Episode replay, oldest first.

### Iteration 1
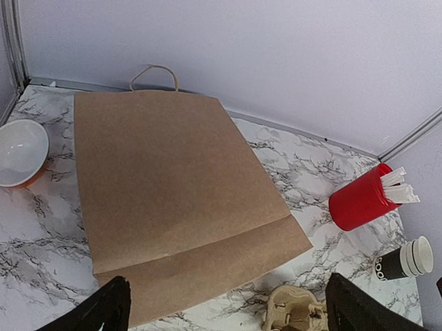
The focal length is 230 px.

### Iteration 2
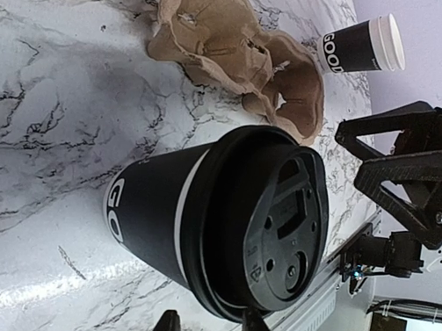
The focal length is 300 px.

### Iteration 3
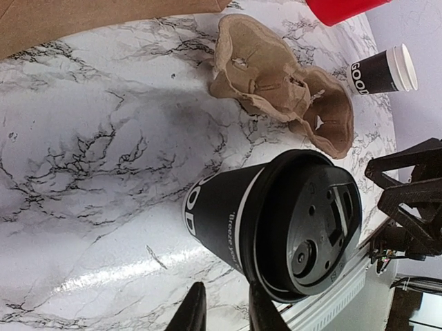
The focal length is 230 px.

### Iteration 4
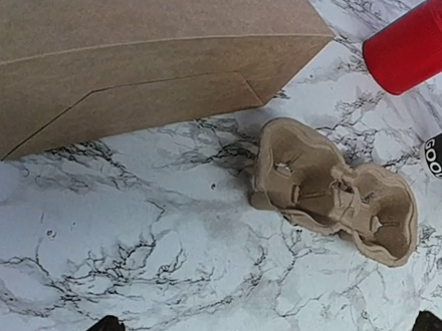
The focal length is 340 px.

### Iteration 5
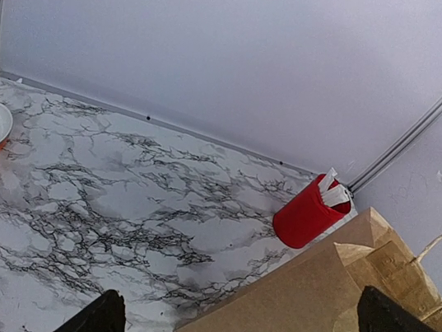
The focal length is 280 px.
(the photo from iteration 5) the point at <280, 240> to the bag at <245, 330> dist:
14.0 inches
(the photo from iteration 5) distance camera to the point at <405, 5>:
18.8 inches
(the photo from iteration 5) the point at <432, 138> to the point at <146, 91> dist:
34.2 inches
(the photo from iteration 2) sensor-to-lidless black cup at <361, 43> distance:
14.5 inches
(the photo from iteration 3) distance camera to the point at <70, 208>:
5.7 inches
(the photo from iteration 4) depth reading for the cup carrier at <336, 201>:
12.0 inches
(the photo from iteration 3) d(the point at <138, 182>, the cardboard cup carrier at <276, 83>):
6.5 inches
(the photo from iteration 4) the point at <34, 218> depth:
9.1 inches
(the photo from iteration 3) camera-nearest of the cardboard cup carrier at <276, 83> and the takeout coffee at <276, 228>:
the takeout coffee
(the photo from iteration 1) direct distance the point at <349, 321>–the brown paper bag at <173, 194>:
8.5 inches
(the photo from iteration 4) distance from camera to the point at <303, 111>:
14.8 inches
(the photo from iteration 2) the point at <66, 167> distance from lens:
6.5 inches
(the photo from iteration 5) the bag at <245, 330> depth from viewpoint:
10.3 inches
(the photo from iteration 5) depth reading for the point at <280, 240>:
23.7 inches
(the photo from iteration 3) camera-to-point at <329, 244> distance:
4.5 inches
